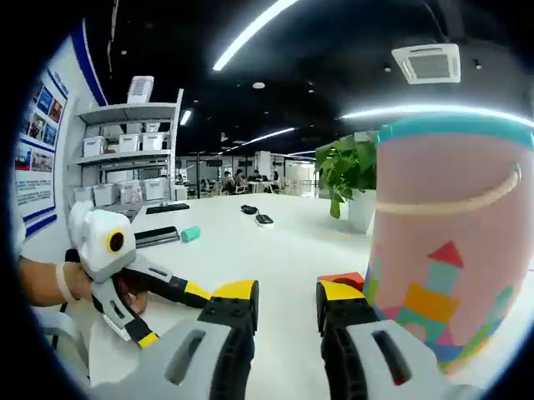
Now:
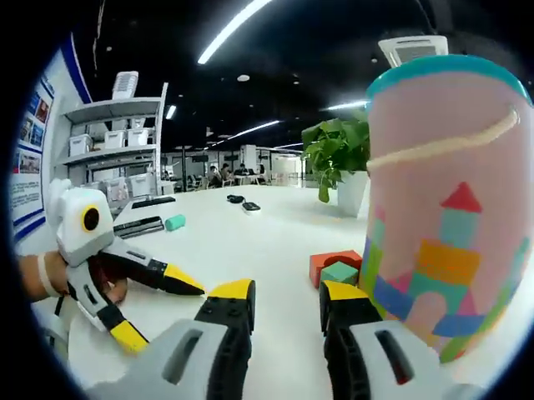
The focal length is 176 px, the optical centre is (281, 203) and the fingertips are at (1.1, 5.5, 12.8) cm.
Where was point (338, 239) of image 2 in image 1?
[346, 257]
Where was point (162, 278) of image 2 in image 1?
[183, 294]
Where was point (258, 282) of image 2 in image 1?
[262, 286]
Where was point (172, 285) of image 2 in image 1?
[192, 300]
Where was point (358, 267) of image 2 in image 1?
[360, 290]
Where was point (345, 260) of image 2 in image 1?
[349, 282]
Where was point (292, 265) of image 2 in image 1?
[301, 283]
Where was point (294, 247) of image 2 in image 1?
[304, 264]
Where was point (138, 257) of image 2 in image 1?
[159, 273]
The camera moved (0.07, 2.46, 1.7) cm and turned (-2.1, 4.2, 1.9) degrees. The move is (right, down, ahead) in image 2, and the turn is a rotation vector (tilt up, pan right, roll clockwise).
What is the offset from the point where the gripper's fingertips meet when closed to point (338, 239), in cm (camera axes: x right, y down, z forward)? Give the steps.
Same point in image 1: (346, 257)
Lens distortion: small
Without the rotation = (346, 257) rotated by (2.1, -4.2, -1.9) degrees = (333, 247)
Shift in y = 247 - 239 = 8 px, too small to triangulate
Depth ≈ 31.5 cm
Right of the camera ≈ 10.8 cm
Down from the camera ≈ 6.8 cm
Offset = (right, down, depth) - fingertips = (10.8, 6.8, 31.5) - (1.1, 5.5, 12.8) = (9.7, 1.3, 18.7) cm
Is that point where the fingertips would close? no
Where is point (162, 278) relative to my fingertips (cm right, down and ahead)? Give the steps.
Same point in image 1: (183, 294)
Lens distortion: too large to triangulate
Depth ≈ 13.8 cm
Right of the camera ≈ -12.3 cm
Down from the camera ≈ 7.8 cm
Offset = (right, down, depth) - fingertips = (-12.3, 7.8, 13.8) - (1.1, 5.5, 12.8) = (-13.4, 2.3, 1.0) cm
Is that point where the fingertips would close? no
